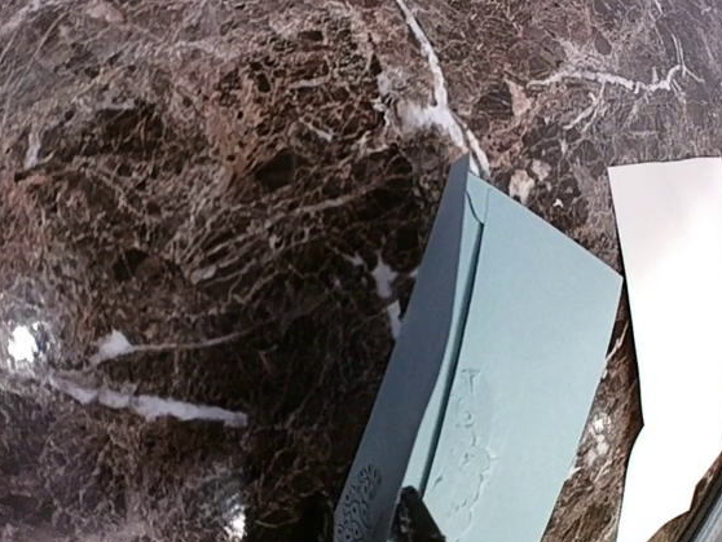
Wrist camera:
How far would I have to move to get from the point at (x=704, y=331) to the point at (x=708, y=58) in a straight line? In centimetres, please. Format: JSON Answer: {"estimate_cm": 22.5}
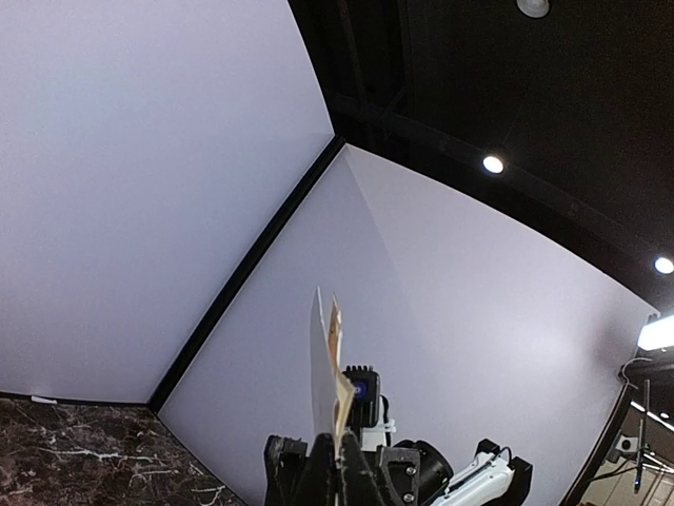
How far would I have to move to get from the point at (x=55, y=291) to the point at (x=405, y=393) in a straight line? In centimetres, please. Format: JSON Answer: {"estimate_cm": 74.6}
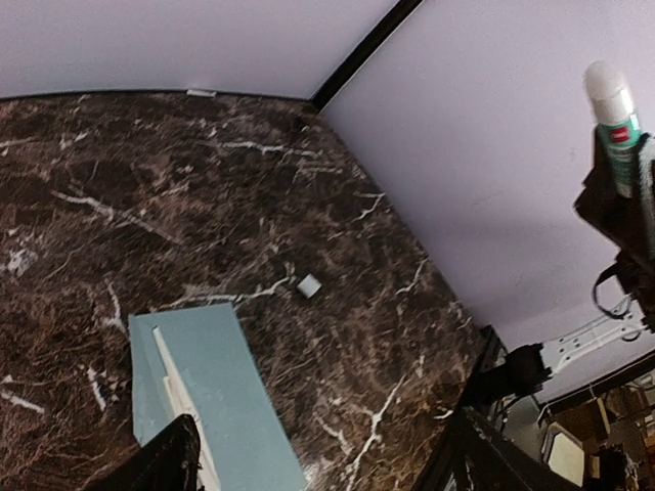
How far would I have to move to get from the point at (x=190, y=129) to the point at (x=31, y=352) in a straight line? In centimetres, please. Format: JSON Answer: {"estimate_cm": 39.3}
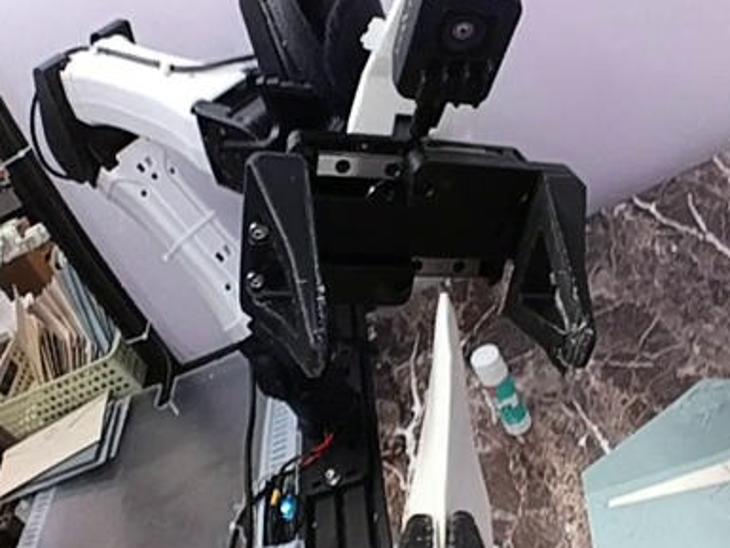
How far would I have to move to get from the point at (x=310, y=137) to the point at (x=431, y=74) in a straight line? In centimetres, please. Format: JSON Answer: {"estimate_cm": 5.6}
